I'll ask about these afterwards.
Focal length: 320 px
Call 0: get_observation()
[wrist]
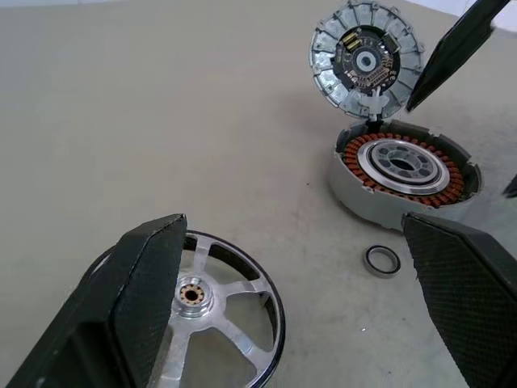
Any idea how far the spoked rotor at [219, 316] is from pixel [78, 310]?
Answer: Looks like 0.048 meters.
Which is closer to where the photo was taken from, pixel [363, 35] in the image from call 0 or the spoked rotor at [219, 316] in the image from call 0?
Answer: The spoked rotor at [219, 316] in the image from call 0 is nearer.
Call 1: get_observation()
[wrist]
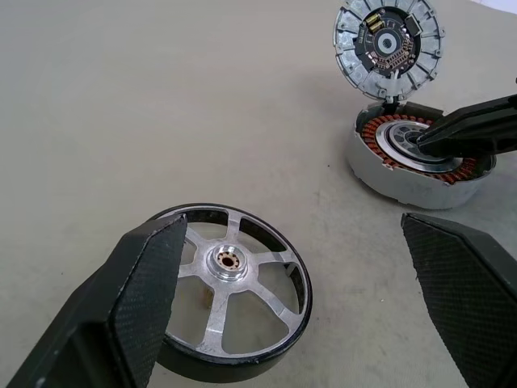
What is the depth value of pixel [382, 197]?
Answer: Roughly 0.172 meters.
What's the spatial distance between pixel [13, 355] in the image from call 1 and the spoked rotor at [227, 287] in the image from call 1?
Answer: Roughly 0.071 meters.
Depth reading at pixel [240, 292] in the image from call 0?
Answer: 0.107 meters.
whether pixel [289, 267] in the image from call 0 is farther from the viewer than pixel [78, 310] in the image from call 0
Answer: Yep.
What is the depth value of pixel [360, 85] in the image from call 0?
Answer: Close to 0.180 meters.
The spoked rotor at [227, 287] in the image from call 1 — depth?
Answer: 0.102 meters or so.
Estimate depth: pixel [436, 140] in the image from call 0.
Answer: Maybe 0.175 meters.
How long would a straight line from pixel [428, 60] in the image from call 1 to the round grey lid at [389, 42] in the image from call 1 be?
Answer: The distance is about 0.026 meters.
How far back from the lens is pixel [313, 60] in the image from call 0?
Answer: It's roughly 0.175 meters from the lens.
